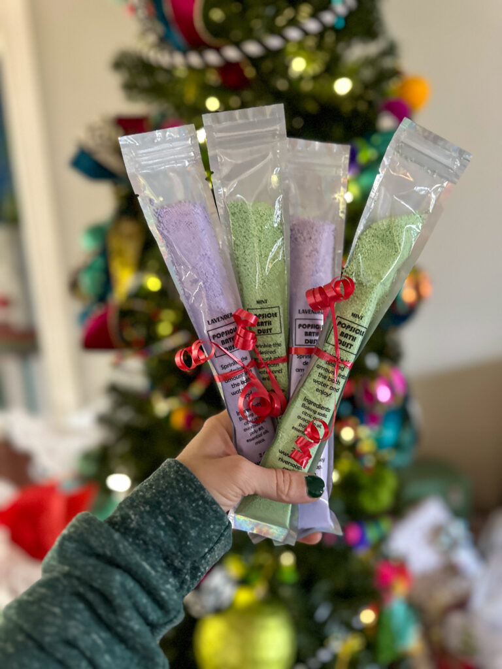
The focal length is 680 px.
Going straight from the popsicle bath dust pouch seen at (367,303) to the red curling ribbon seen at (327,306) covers 2.8 cm.
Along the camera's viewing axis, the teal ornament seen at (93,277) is 91.2 cm out.
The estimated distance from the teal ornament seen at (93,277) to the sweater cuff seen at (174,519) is 54.9 cm.
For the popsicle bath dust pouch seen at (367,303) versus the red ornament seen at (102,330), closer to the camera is the popsicle bath dust pouch.
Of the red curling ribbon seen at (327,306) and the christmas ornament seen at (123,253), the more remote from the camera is the christmas ornament.
